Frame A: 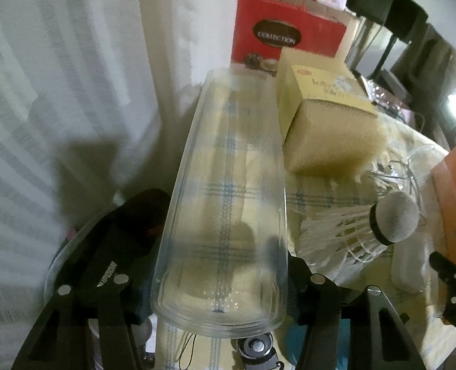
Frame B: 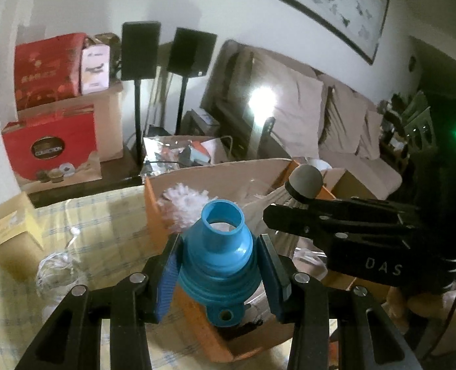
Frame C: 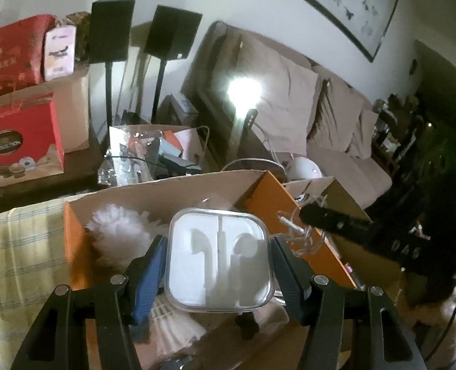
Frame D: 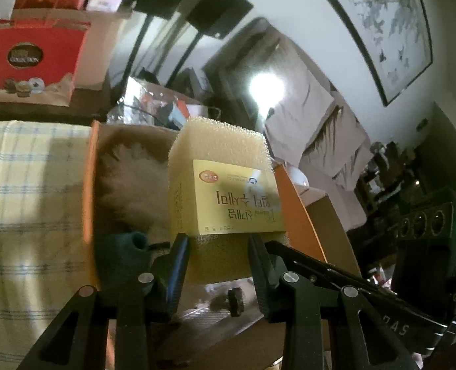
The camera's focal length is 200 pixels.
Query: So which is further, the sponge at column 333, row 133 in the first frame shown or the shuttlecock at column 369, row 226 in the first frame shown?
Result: the sponge
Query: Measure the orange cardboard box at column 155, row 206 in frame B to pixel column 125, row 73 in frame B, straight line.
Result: approximately 61.9 centimetres
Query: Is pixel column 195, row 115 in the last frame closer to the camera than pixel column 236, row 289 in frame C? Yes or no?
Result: no
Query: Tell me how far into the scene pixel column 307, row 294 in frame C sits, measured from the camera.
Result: approximately 6.7 centimetres
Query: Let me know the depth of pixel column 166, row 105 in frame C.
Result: approximately 98.3 centimetres
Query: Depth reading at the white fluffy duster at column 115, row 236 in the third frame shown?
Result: approximately 19.7 centimetres
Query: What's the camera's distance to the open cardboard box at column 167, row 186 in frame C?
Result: approximately 24.5 centimetres
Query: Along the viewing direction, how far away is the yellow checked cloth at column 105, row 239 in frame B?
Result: approximately 26.3 centimetres
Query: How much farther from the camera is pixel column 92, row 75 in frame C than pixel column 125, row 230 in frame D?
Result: 43.4 centimetres
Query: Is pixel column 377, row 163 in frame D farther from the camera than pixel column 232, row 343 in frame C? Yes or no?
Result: yes
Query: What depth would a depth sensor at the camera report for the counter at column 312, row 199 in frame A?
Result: approximately 15.4 centimetres
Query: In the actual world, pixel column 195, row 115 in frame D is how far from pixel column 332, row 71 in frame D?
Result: approximately 107.2 centimetres
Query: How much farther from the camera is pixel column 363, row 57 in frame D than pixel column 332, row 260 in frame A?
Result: 90.9 centimetres
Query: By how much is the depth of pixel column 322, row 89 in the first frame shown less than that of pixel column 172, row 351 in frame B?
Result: 4.1 centimetres
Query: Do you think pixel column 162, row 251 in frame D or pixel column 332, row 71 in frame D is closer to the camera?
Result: pixel column 162, row 251 in frame D
